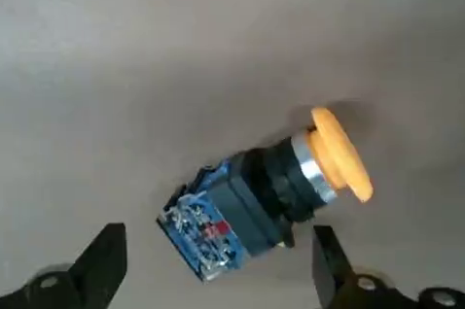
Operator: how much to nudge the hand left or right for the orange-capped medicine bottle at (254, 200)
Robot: 1.3 centimeters right.
